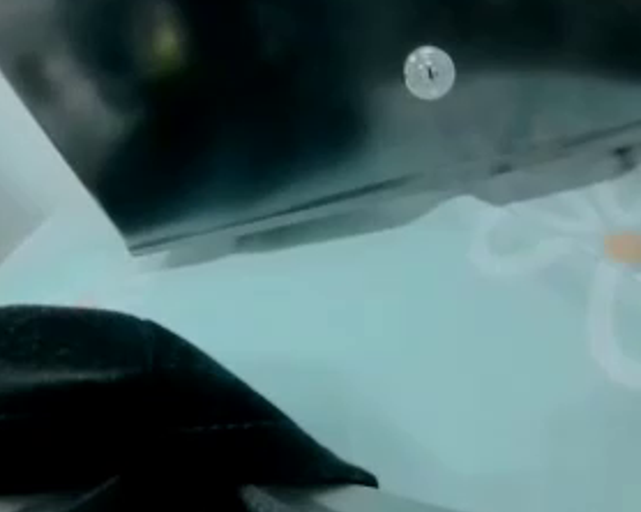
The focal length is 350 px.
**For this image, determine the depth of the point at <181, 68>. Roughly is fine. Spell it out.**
one hundred forty-three millimetres

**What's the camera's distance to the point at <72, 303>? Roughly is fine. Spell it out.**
two hundred fifty-five millimetres

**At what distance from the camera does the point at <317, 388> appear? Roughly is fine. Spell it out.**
one hundred forty millimetres

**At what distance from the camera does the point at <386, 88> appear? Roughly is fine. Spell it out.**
one hundred fifty-one millimetres

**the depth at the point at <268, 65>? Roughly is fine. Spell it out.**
one hundred forty-four millimetres

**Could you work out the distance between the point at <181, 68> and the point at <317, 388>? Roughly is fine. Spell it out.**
one hundred fifty-four millimetres

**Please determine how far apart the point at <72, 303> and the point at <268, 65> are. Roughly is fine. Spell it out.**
two hundred sixty-one millimetres

